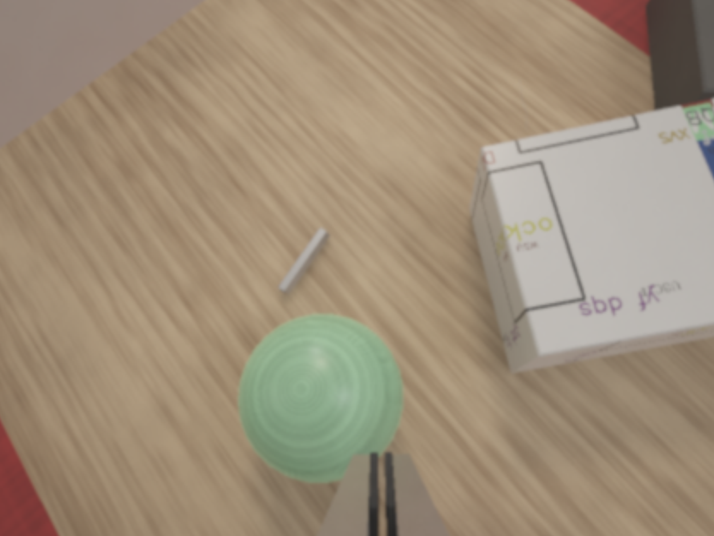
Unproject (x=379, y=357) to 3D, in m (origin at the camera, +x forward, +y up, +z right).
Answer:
(0.170, -0.034, 0.009)

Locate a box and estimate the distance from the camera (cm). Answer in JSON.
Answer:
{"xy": [642, 232], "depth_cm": 16.5}

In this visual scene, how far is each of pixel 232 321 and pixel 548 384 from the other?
0.16 metres

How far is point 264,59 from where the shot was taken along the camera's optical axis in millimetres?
292

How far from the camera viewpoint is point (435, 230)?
23.8 centimetres

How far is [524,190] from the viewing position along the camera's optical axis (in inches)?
6.97

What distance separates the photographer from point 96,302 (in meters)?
0.25

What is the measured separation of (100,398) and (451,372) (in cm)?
17.9

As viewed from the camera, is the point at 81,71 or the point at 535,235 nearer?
the point at 535,235

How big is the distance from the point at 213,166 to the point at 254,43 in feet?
0.29

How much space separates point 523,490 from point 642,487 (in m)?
0.05

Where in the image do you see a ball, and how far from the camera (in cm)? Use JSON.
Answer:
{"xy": [319, 396], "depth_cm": 15.3}

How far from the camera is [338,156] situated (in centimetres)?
26.1

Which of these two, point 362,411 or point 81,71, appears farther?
point 81,71

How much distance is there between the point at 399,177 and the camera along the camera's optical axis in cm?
25.1

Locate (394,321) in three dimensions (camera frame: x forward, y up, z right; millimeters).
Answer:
(225, -27, 19)

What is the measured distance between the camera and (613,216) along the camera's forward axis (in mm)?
168

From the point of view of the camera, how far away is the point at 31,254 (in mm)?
270
